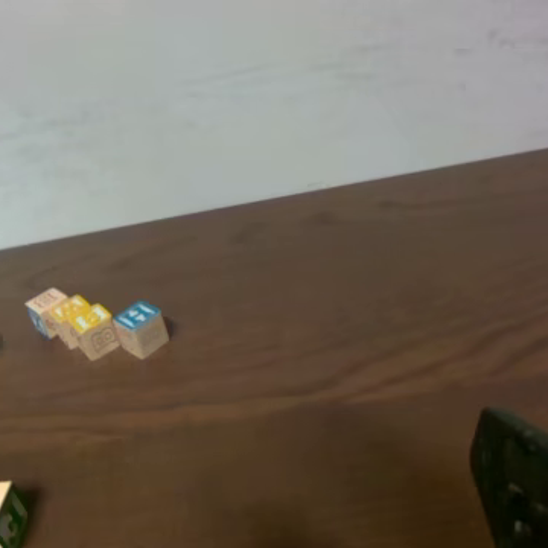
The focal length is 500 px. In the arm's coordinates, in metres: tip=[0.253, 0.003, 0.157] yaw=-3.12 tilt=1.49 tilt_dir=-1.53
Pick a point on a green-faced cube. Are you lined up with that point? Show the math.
Green-faced cube: pixel (0, 516)
Spot straight below the gripper: below the image
Error right in the image ≈ -0.149 m
Error up in the image ≈ 0.097 m
Image right, in the arm's axes = (cos(yaw), sin(yaw)) = (cos(-3.12), sin(-3.12)) = (-1.000, -0.022)
Image up, in the arm's axes = (-sin(yaw), cos(yaw)) = (0.022, -1.000)
Move = error right · image right + error up · image up = -0.149 · (-1.000, -0.022) + 0.097 · (0.022, -1.000) = (0.151, -0.094) m
Target = tip + move = (0.253, 0.003) + (0.151, -0.094) = (0.404, -0.091) m
Distance to move = √(0.151² + (-0.094)²) = 0.178 m
Lined up (within 0.02 m)? 0.178 ≥ 0.02, so no
